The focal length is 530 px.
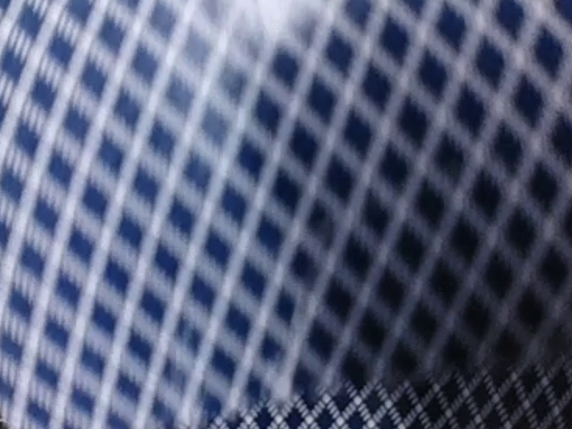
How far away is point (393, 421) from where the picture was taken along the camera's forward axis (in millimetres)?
61

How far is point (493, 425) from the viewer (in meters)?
0.059

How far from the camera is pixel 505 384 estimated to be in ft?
0.192

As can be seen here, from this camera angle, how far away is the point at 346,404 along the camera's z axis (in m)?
0.061

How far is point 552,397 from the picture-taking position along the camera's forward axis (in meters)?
0.056

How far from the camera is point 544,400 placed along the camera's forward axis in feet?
0.186
